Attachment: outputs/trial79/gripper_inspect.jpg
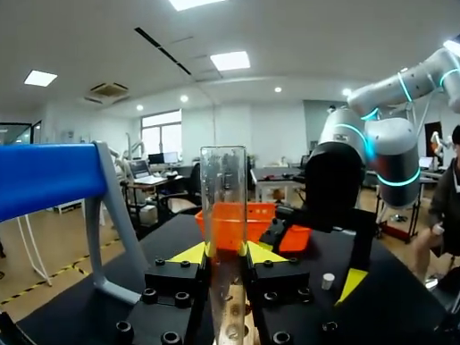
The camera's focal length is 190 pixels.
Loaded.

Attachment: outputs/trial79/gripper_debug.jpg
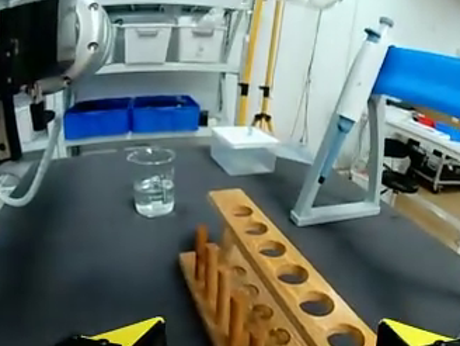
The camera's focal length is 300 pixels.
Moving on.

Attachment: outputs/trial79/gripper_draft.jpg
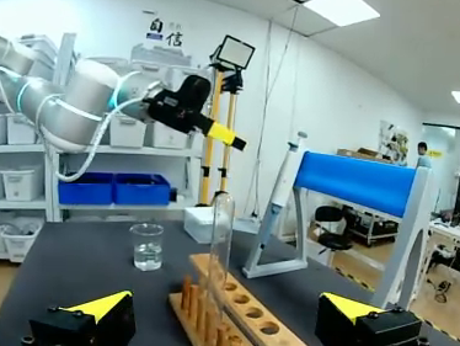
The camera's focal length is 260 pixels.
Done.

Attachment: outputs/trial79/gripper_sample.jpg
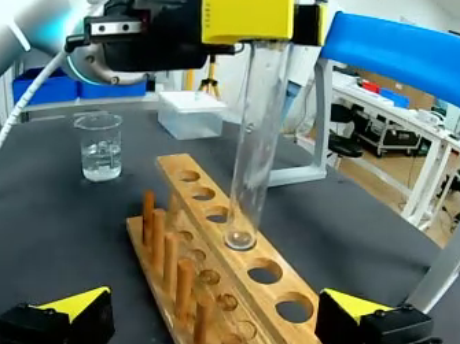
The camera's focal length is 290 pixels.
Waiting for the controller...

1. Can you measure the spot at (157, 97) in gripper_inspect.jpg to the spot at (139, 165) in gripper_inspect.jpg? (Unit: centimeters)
About 282 centimetres.
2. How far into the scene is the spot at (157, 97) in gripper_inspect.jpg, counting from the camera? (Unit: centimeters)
About 418 centimetres.
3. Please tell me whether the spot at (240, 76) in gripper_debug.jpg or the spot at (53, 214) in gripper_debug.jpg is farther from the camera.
The spot at (240, 76) in gripper_debug.jpg.
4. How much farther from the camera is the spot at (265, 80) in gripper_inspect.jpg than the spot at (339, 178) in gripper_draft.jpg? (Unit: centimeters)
321 centimetres.
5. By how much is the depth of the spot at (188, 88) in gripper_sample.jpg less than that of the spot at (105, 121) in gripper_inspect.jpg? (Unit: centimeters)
277 centimetres.
